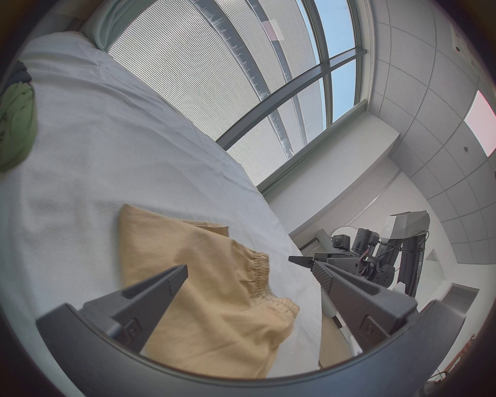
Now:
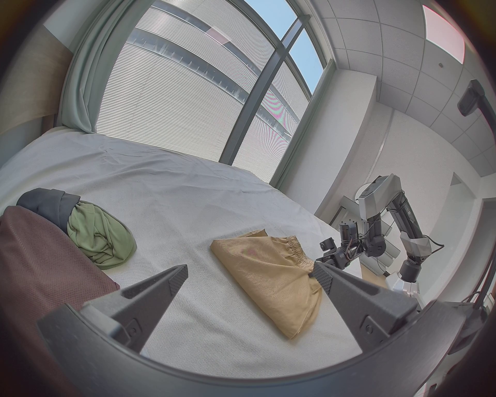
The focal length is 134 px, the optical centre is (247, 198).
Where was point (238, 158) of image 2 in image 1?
[233, 149]
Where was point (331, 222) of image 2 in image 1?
[301, 248]
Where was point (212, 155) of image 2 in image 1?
[211, 133]
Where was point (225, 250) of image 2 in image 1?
[132, 230]
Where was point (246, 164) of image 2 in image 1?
[238, 159]
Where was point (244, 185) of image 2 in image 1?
[228, 173]
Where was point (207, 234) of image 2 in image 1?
[131, 195]
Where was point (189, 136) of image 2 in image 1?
[196, 101]
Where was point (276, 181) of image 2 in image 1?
[262, 188]
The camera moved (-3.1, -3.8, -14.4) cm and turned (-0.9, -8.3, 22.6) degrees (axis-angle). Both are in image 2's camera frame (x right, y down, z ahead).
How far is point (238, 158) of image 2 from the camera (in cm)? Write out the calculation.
Match in image 1: (233, 149)
Lens distortion: small
Without the rotation = (233, 149) rotated by (0.9, 8.3, -22.6) degrees = (234, 153)
Parallax in y = 153 - 158 = -5 px, too small to triangulate
Depth ≈ 160.1 cm
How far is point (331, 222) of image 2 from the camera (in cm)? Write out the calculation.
Match in image 1: (301, 248)
Lens distortion: too large to triangulate
Depth ≈ 227.1 cm
